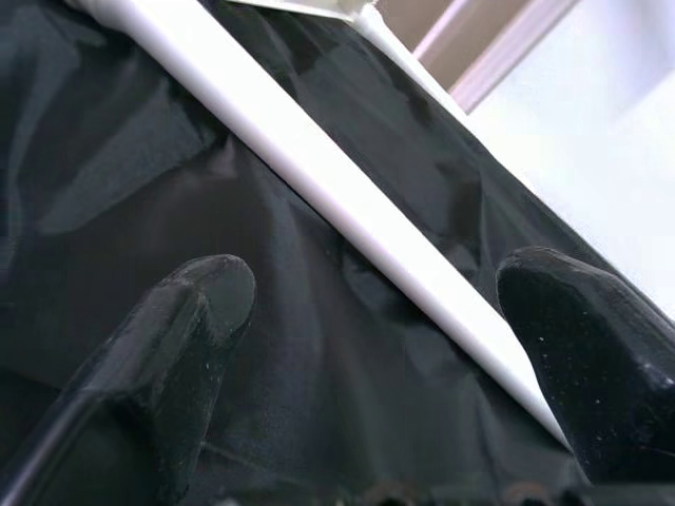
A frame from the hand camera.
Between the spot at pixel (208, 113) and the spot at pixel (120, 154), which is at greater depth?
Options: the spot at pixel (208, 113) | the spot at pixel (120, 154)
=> the spot at pixel (208, 113)
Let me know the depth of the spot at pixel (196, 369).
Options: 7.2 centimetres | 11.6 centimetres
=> 7.2 centimetres
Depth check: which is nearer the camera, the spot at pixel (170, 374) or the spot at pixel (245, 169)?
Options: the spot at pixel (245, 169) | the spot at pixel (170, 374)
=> the spot at pixel (170, 374)
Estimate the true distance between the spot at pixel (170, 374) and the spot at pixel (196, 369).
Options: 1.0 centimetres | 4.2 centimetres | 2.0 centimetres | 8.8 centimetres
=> 1.0 centimetres
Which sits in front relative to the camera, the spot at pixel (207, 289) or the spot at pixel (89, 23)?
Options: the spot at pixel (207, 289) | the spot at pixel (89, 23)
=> the spot at pixel (207, 289)
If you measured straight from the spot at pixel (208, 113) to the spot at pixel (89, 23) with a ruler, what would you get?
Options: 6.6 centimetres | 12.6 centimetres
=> 6.6 centimetres
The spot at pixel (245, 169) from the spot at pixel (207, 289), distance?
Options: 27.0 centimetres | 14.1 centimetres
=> 14.1 centimetres
